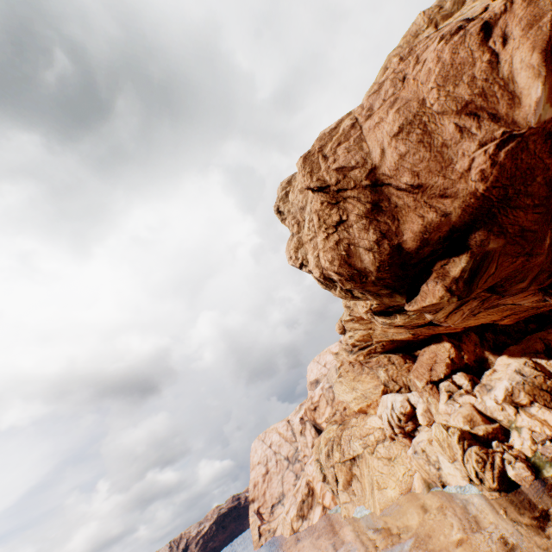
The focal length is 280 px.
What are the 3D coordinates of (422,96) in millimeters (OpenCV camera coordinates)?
(8028, -9875, 15156)

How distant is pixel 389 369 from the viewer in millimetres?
58688

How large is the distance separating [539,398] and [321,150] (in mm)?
42071

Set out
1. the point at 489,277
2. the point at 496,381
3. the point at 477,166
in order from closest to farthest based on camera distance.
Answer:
the point at 477,166 → the point at 489,277 → the point at 496,381

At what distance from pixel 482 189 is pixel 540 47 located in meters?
5.86

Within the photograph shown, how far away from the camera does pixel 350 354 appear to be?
65.1 metres

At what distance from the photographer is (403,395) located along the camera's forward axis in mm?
54438

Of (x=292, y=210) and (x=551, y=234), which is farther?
(x=292, y=210)

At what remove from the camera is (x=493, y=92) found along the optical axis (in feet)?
42.7

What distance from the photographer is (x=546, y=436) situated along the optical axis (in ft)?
105

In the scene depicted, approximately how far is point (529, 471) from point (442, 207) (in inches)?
1350

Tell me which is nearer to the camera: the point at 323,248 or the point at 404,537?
the point at 323,248

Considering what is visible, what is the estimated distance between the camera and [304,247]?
24.6 metres

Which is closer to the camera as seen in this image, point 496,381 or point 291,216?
point 291,216

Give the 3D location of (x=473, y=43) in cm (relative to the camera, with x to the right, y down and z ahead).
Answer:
(975, -1146, 1360)

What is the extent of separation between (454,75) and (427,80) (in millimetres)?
1392

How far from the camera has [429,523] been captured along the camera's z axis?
119 ft

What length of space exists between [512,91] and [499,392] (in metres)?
41.4

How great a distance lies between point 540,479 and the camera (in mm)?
29750

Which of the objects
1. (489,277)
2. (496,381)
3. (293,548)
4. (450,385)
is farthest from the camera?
(293,548)

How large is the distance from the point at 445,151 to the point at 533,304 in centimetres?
2261

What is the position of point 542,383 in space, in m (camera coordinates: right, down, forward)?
(34.67, 13.95, 35.84)

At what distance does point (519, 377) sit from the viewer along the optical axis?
37.1m
